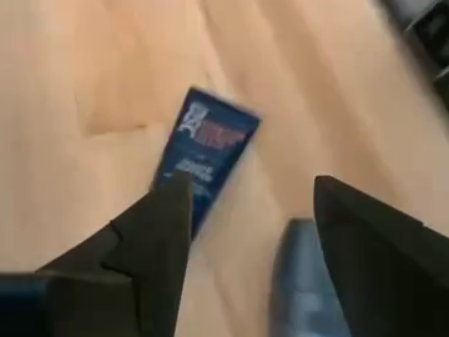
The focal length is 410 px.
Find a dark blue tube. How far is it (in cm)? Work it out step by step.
Location: (207, 145)
Edges: (165, 148), (228, 179)
Size in pixels = √((228 − 165)² + (179 − 148)²) = 70 px
Actual size ≈ 3.8 cm
Depth = focal length × actual size ÷ size in pixels = 410 × 3.8 ÷ 70 = 22.3 cm
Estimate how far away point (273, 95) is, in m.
0.269
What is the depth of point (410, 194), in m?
0.264
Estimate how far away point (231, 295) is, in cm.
20.9
